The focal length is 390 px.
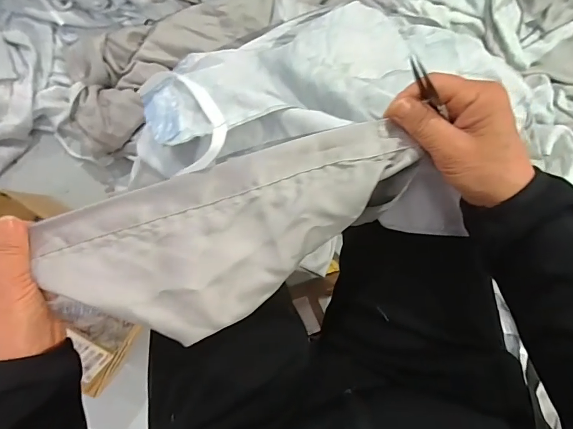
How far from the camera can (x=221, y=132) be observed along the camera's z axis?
29.7 centimetres

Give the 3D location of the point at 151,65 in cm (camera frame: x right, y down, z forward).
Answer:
(-24.7, -27.3, 71.6)

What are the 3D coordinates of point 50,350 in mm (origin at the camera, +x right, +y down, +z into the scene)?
(-182, 105, 302)

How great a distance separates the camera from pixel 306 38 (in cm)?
65.3

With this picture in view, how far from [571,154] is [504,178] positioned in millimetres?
640

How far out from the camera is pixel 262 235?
30.7 cm

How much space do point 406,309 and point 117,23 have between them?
0.69 metres

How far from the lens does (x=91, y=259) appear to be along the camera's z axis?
0.31 metres

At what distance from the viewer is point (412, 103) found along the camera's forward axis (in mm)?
289

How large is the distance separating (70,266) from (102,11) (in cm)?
57.8

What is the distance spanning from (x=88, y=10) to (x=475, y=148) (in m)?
0.72

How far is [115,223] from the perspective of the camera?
317 mm

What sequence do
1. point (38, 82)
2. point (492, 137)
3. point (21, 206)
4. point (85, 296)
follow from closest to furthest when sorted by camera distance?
point (492, 137)
point (85, 296)
point (21, 206)
point (38, 82)

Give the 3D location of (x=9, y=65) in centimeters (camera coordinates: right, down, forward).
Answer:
(-51.5, -27.7, 72.9)

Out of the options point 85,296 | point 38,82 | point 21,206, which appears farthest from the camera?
point 38,82

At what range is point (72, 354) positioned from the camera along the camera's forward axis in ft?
1.06

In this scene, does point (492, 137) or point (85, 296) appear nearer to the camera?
point (492, 137)

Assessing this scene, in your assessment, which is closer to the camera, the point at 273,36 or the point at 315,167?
the point at 315,167

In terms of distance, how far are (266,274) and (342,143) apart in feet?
0.39

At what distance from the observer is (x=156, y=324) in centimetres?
30.7

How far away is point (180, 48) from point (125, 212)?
508 mm

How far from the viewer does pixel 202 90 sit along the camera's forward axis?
0.32m

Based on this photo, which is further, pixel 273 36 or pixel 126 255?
pixel 273 36
